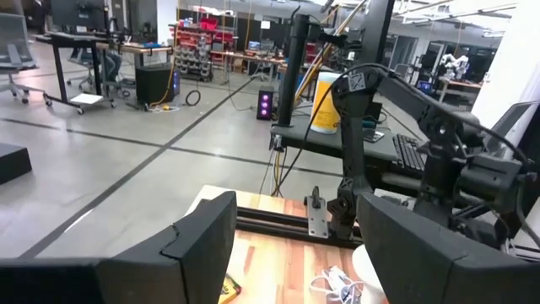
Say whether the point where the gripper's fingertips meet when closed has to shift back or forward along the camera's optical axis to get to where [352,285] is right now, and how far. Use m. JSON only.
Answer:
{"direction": "forward", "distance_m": 0.401}

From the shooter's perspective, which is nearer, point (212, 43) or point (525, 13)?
point (525, 13)

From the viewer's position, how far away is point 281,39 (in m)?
5.111

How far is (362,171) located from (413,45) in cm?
473.6

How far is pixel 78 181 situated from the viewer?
220.2 cm

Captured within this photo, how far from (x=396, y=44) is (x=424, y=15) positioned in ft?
1.799

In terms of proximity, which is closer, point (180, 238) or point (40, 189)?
point (180, 238)

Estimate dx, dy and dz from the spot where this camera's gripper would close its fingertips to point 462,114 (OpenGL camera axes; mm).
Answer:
(297, 84, -327)

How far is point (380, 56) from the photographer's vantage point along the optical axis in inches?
33.47

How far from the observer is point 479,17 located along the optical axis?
4.215 meters

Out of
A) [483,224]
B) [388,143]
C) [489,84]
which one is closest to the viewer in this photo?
[483,224]

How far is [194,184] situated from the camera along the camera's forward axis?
2.389 meters

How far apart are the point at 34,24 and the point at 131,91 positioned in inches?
56.25

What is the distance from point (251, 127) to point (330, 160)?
1.323 meters

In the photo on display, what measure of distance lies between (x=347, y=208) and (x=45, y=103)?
4571mm

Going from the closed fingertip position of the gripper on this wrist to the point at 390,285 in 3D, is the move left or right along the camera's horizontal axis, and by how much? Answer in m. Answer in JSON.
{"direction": "right", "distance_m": 0.026}

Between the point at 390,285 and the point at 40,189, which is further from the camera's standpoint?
the point at 40,189

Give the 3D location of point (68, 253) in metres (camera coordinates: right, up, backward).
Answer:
(-1.166, -0.568, -1.548)

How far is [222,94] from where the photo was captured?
17.795 feet

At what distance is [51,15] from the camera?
308.8 centimetres

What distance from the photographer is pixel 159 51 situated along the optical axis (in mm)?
4198

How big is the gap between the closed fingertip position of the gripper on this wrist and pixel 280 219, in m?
0.639

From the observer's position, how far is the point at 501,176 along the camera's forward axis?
38.9 cm

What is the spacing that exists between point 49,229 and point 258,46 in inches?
174.91

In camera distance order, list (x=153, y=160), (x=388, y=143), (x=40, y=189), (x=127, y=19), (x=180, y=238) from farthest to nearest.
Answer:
(x=127, y=19)
(x=153, y=160)
(x=40, y=189)
(x=388, y=143)
(x=180, y=238)

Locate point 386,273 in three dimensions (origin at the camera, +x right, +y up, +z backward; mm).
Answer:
(36, -37, -85)

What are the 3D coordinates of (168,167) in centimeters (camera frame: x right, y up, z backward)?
(-99.1, -12.4, -259.9)
